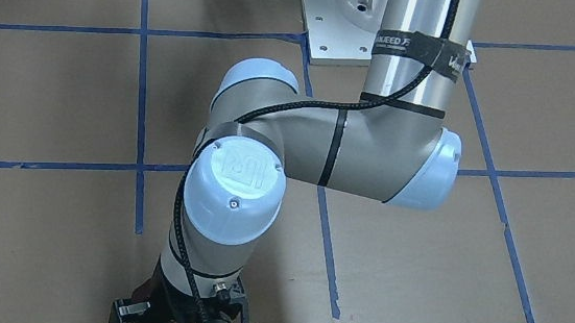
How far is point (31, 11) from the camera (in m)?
1.10
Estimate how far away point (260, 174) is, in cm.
56.5
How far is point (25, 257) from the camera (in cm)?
90.0
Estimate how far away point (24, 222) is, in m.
0.92
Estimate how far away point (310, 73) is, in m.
1.07
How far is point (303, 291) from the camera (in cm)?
89.5
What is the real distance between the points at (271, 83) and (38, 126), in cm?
45.0
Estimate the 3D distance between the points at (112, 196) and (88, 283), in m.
0.13
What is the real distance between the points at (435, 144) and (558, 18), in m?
0.70
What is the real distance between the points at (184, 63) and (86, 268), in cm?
36.2
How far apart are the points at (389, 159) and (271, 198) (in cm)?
12.9
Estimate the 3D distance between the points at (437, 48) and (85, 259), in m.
0.49
